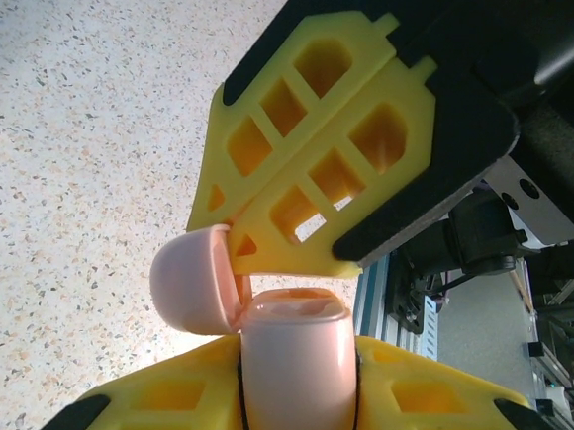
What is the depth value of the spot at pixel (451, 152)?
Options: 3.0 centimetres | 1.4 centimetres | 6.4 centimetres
6.4 centimetres
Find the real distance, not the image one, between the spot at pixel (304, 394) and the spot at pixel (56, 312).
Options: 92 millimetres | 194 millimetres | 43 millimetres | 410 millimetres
194 millimetres
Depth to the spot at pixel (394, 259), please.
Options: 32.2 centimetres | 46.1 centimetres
46.1 centimetres
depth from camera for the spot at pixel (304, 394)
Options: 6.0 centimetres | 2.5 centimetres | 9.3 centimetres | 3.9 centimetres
6.0 centimetres
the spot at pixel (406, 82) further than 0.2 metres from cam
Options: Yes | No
No
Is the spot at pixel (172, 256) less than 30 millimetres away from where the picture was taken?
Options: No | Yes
No
